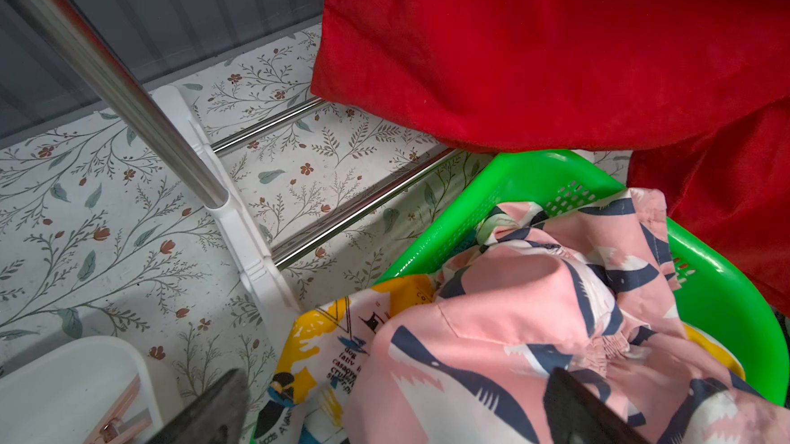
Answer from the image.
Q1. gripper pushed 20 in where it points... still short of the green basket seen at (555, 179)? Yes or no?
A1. No.

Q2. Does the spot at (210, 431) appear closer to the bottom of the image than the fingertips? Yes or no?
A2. Yes.

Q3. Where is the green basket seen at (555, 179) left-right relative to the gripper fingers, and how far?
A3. 6.5 in right.

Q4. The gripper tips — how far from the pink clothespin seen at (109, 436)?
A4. 11.7 in.

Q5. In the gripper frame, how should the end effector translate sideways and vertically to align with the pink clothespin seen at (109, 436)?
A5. 9.1 in left / 6.8 in down.

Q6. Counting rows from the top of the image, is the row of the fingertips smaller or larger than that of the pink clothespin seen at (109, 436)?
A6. Smaller.

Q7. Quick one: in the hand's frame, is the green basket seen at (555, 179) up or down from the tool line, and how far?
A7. 1.0 in down.

